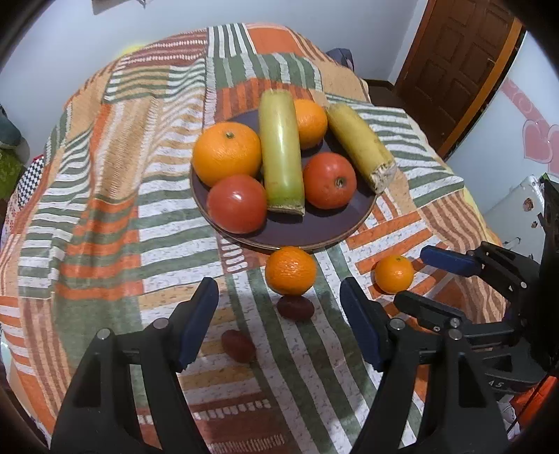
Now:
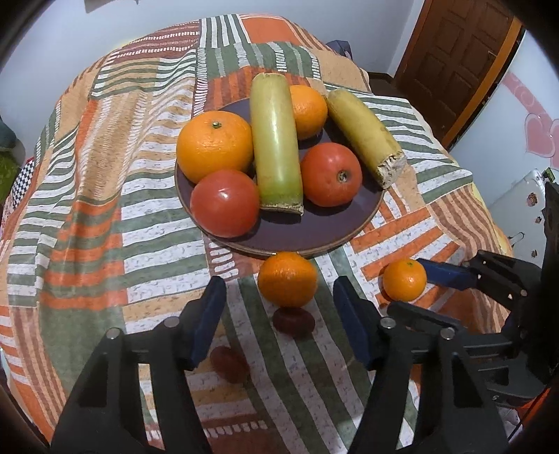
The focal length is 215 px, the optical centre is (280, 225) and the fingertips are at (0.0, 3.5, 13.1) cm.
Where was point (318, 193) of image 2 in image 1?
[318, 197]
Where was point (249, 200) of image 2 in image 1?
[258, 203]
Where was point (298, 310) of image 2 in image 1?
[300, 298]
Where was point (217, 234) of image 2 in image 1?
[230, 231]
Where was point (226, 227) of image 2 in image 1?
[238, 225]
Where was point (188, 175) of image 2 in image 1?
[204, 179]
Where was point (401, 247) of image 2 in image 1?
[392, 246]
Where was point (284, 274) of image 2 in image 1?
[287, 266]
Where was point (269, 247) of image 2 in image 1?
[274, 243]
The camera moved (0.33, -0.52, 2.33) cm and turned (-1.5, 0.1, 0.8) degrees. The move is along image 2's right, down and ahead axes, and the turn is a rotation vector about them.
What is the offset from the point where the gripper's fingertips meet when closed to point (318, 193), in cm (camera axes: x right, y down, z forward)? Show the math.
Match in image 1: (318, 197)
Lens distortion: small
Without the rotation = (318, 197) rotated by (1.5, -0.1, -0.8) degrees = (317, 191)
Disparity in y = 191 − 193 = -2 px, too small to triangulate
Depth ≈ 14.7 cm
Right of the camera = (x − centre x) × depth ÷ focal length = (318 − 280) × 14.7 ÷ 215 = 2.6 cm
Down from the camera = (y − centre y) × depth ÷ focal length = (193 − 225) × 14.7 ÷ 215 = -2.2 cm
Offset = (right, down, depth) − fingertips = (2.6, -2.2, 14.7) − (0.0, 3.5, 13.1) = (2.6, -5.7, 1.6) cm
Is that point where the fingertips would close? no
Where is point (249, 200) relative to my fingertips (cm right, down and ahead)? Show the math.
Match in image 1: (258, 203)
Lens distortion: small
Without the rotation = (258, 203) rotated by (1.5, -0.1, -0.8) degrees = (257, 198)
Disparity in x = 257 − 249 = 8 px, too small to triangulate
Depth ≈ 13.3 cm
Right of the camera = (x − centre x) × depth ÷ focal length = (249 − 280) × 13.3 ÷ 215 = -1.9 cm
Down from the camera = (y − centre y) × depth ÷ focal length = (200 − 225) × 13.3 ÷ 215 = -1.5 cm
Offset = (right, down, depth) − fingertips = (-1.9, -1.5, 13.3) − (0.0, 3.5, 13.1) = (-1.9, -5.0, 0.2) cm
Is that point where the fingertips would close? no
